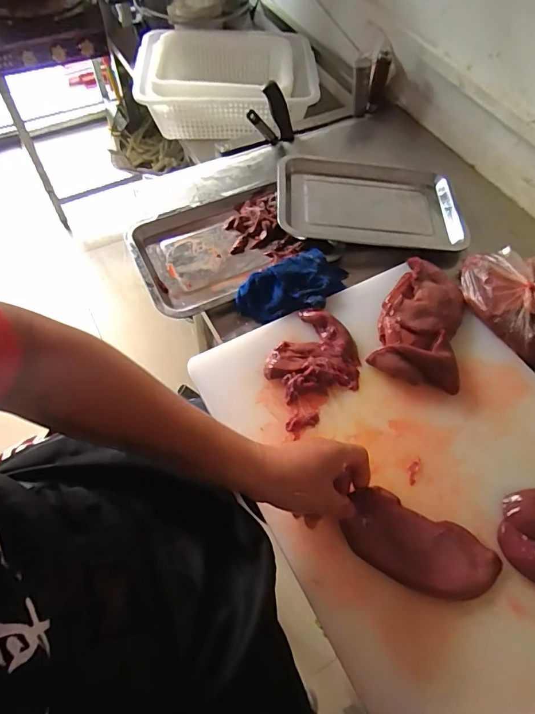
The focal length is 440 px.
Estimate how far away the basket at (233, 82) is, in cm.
97.3
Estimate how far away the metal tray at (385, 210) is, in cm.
73.7
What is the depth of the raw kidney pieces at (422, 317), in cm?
59.4
